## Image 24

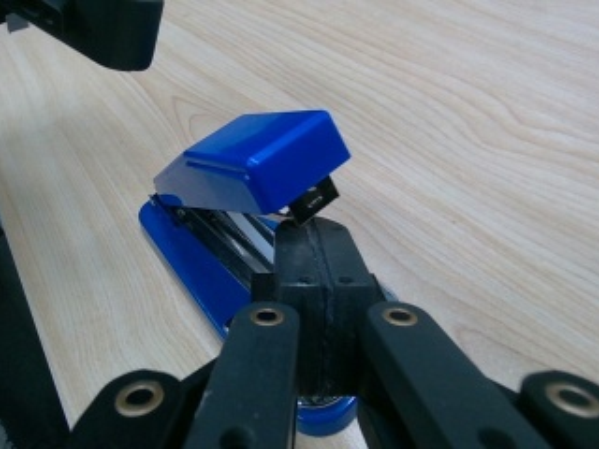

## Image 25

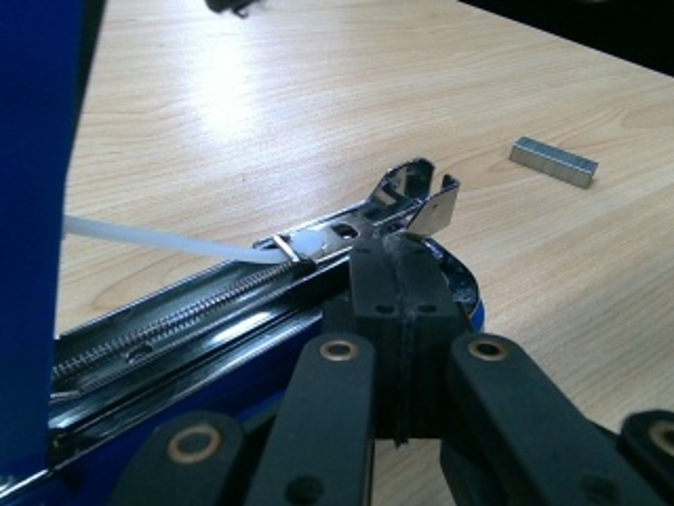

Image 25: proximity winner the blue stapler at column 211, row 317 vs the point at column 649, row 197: the blue stapler at column 211, row 317
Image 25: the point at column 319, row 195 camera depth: 179 mm
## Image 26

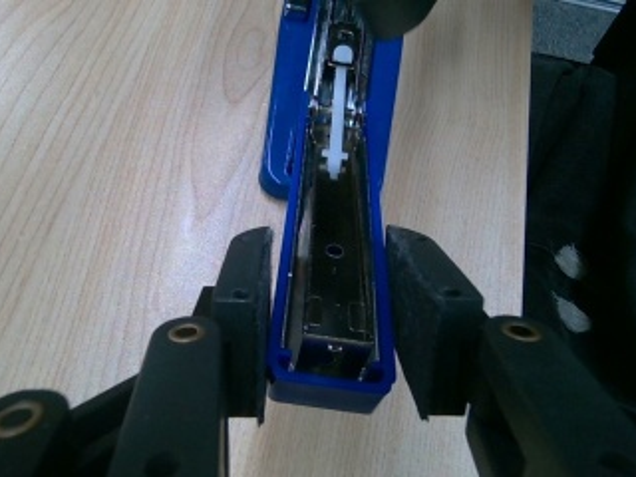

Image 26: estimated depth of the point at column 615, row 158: 274 mm
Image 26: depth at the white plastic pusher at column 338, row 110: 142 mm
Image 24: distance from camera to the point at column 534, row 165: 200 mm
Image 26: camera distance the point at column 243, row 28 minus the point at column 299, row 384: 125 mm
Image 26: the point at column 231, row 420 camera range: 144 mm
